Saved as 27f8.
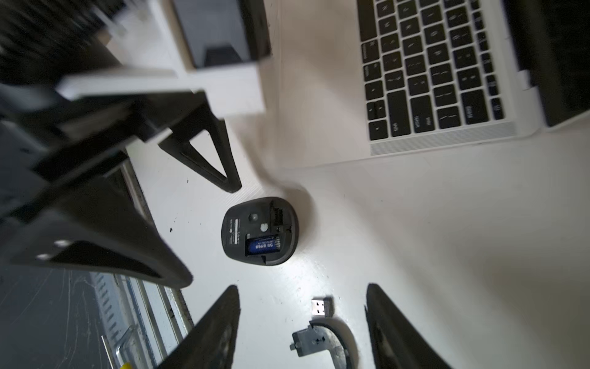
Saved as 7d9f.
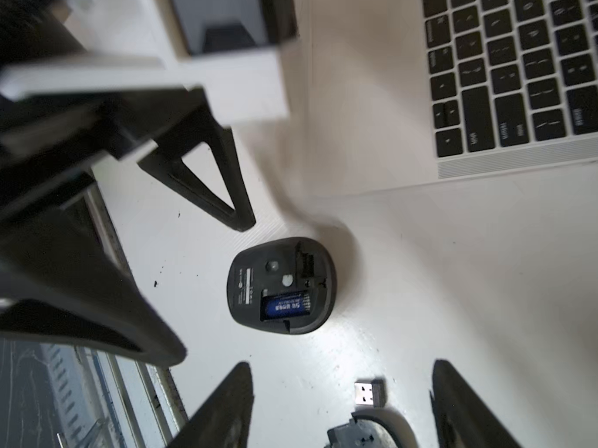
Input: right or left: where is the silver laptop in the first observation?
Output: Right
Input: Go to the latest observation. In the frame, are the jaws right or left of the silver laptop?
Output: Left
